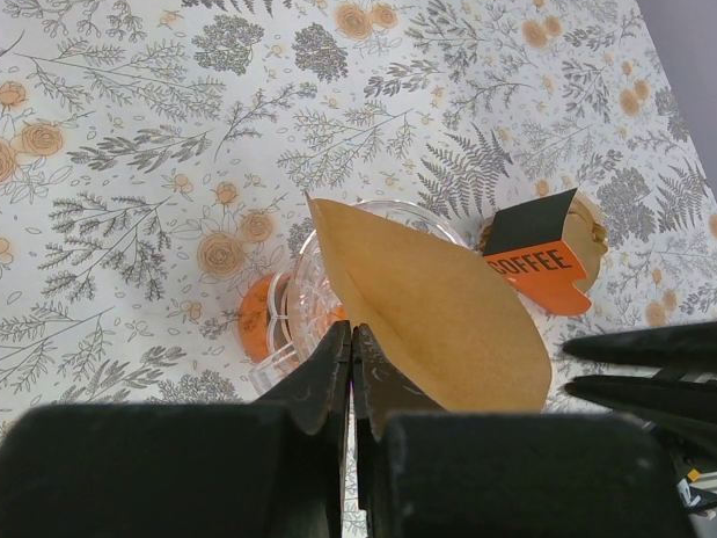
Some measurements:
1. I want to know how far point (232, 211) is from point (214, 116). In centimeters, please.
approx. 8.8cm
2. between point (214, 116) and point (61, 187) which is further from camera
point (214, 116)
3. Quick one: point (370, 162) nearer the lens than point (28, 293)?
no
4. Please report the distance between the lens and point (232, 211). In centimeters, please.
approx. 39.7cm
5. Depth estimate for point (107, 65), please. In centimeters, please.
approx. 37.4cm
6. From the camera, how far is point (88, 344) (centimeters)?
approx. 33.8cm
